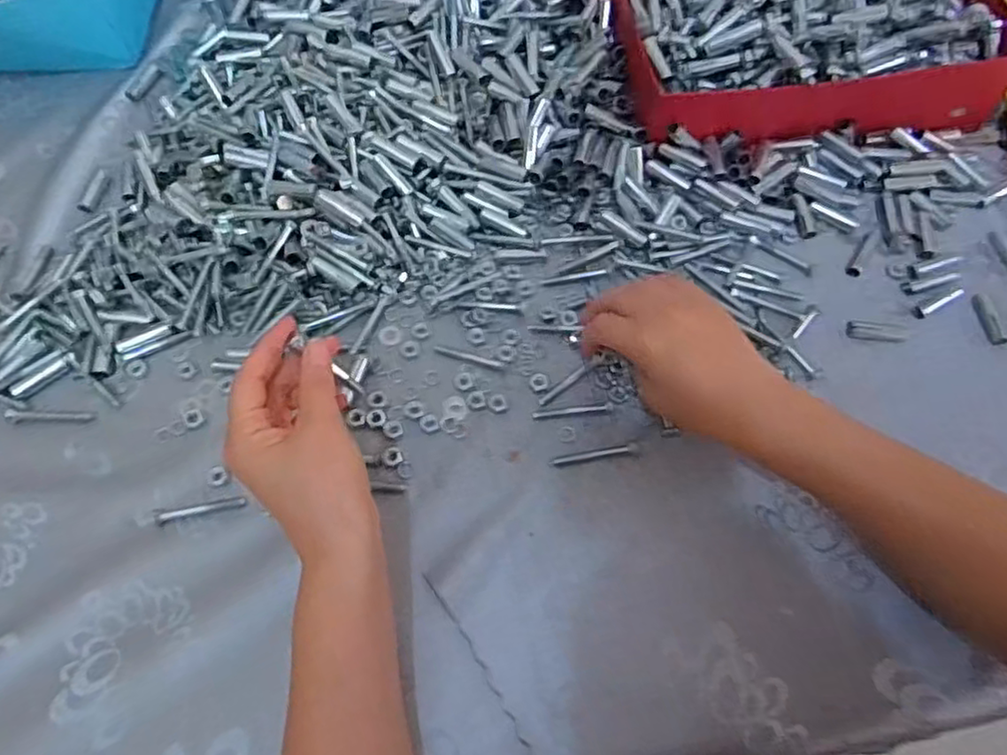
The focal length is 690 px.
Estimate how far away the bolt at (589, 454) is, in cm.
46.2
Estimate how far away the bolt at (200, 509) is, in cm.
44.8
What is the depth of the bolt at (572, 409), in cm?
47.6
